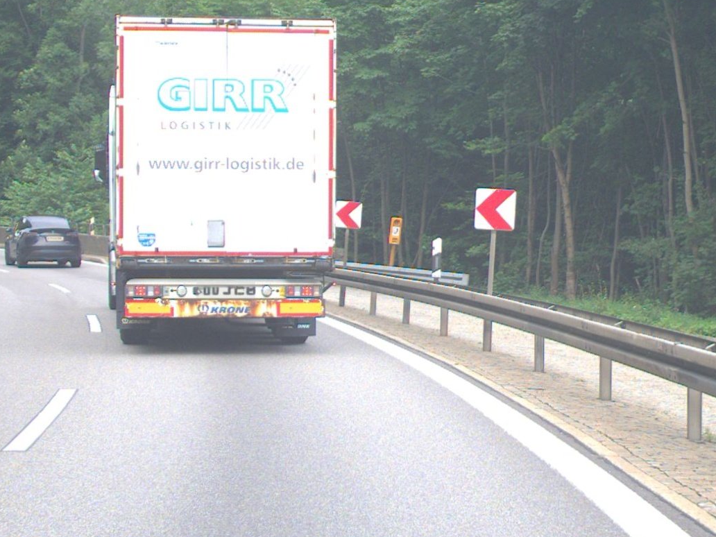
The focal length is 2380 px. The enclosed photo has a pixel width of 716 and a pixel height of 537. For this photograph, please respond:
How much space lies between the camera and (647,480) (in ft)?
48.2

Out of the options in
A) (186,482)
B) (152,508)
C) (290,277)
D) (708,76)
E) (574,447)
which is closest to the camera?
(152,508)

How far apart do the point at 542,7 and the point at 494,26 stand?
573 centimetres

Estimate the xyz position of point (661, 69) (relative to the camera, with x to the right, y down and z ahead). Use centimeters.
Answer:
(733, -478, 5722)

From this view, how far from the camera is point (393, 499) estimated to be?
44.7ft

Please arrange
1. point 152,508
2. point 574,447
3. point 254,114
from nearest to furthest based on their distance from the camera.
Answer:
1. point 152,508
2. point 574,447
3. point 254,114

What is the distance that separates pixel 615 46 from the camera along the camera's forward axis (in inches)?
2350

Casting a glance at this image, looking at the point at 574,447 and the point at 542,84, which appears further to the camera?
the point at 542,84

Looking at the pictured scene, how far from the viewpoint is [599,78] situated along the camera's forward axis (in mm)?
63994

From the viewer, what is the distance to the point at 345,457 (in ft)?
53.1

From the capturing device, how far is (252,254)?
27.2 meters

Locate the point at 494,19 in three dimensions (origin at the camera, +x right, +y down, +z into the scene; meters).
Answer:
(3.77, -6.85, 65.79)

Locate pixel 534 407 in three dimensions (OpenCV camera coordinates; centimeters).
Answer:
(153, 120, 2054)

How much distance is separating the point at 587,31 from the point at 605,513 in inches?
2130

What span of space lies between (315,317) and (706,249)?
96.9 ft

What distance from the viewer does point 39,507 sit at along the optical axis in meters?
13.2

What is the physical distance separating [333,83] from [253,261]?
221 centimetres

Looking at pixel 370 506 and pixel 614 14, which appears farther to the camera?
pixel 614 14

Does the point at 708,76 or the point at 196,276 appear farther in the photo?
the point at 708,76

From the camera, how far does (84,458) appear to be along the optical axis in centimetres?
1607

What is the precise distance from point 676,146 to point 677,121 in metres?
3.64

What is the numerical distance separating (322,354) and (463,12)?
44.9 meters

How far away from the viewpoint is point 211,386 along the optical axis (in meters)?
23.1
